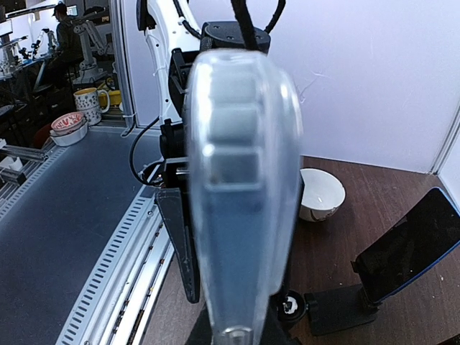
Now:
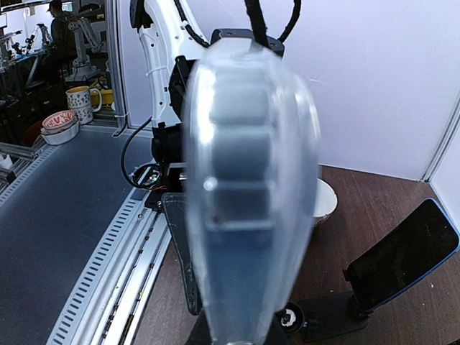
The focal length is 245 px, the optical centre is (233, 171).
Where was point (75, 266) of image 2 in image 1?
[85, 263]
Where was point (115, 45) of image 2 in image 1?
[121, 47]
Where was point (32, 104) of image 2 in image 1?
[41, 108]
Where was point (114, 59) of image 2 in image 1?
[121, 60]
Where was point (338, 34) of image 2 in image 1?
[342, 27]
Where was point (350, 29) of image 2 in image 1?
[353, 23]
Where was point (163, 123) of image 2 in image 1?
[169, 120]
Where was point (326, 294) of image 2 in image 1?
[336, 287]
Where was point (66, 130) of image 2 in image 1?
[75, 131]
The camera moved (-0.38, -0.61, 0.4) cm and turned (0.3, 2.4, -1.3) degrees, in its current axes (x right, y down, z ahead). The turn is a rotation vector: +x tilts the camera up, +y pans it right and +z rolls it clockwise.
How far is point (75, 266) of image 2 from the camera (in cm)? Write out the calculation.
Same point in image 1: (85, 263)
Lens distortion: too large to triangulate
Depth by eye ≈ 34.1 cm
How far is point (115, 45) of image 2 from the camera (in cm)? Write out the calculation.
Same point in image 1: (121, 47)
Lens distortion: too large to triangulate
Depth by eye ≈ 56.3 cm
